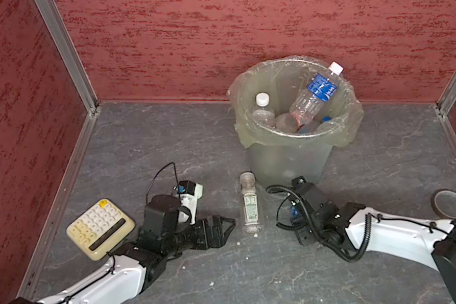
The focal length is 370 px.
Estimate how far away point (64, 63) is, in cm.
111.2
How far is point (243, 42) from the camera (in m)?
1.077
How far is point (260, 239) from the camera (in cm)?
93.7
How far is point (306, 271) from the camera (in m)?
0.887
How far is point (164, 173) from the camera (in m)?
1.070
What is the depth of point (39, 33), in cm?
98.4
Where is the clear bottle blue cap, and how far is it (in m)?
(307, 130), 0.944 m
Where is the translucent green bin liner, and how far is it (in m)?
(277, 102), 1.030 m
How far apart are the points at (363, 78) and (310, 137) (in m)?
0.508
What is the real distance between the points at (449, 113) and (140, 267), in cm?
111.9
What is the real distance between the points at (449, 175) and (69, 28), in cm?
116.9
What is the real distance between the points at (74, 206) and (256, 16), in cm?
71.7
